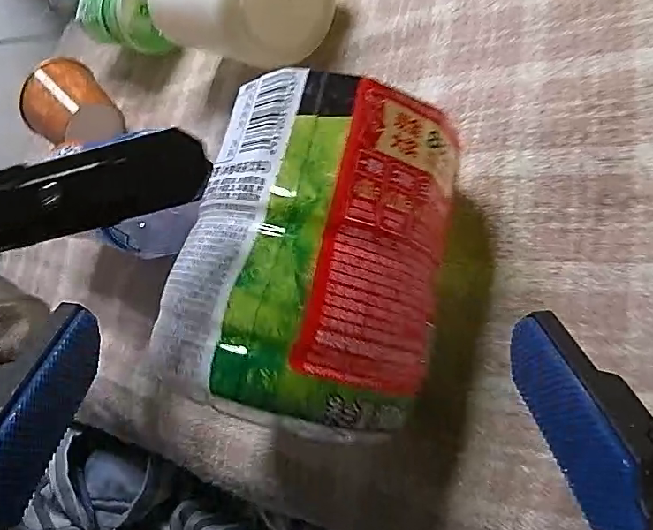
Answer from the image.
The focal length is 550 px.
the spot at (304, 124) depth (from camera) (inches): 5.5
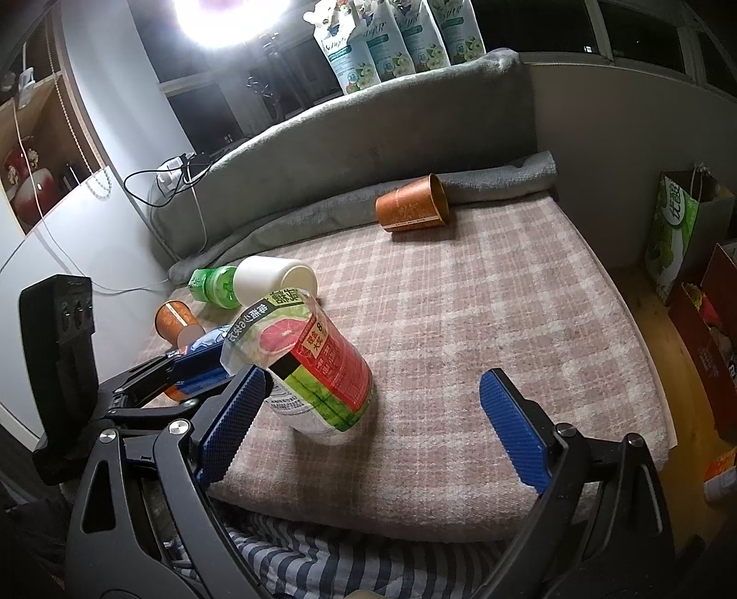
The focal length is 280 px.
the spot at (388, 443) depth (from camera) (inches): 7.5
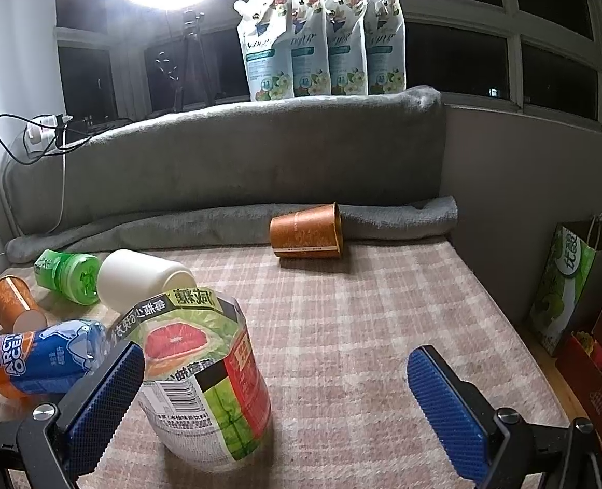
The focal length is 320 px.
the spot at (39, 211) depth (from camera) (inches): 18.9
